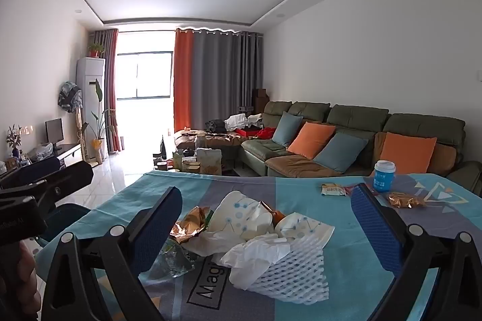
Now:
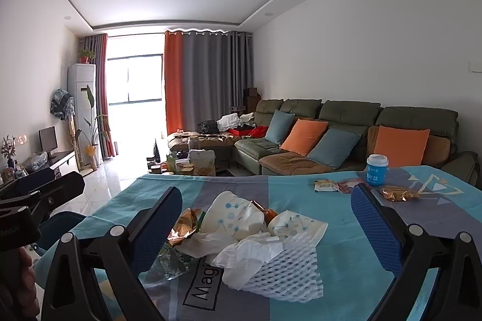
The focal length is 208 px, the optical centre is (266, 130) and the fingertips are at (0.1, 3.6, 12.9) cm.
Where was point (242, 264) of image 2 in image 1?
[250, 264]
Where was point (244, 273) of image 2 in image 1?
[251, 272]
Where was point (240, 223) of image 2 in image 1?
[248, 223]
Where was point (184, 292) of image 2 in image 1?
[188, 290]
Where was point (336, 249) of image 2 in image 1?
[342, 252]
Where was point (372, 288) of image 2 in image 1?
[376, 292]
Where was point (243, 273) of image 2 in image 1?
[250, 273]
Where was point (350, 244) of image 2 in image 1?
[356, 248]
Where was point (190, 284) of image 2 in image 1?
[195, 282]
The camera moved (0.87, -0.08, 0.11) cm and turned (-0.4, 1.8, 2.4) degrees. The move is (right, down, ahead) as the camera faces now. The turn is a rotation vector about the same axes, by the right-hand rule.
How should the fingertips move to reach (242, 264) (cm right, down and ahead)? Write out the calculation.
Match in image 1: (250, 264)
Lens distortion: too large to triangulate
Depth ≈ 20.0 cm
Right of the camera ≈ -2.7 cm
Down from the camera ≈ 15.2 cm
Offset = (right, down, depth) - fingertips = (-2.7, 15.2, 20.0) - (0.1, 3.6, 12.9) = (-2.8, 11.6, 7.1) cm
Between the fingers? no
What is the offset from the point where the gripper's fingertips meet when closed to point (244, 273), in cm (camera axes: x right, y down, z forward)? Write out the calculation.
Match in image 1: (251, 272)
Lens distortion: too large to triangulate
Depth ≈ 19.1 cm
Right of the camera ≈ -2.4 cm
Down from the camera ≈ 15.9 cm
Offset = (right, down, depth) - fingertips = (-2.4, 15.9, 19.1) - (0.1, 3.6, 12.9) = (-2.5, 12.3, 6.2) cm
Between the fingers? no
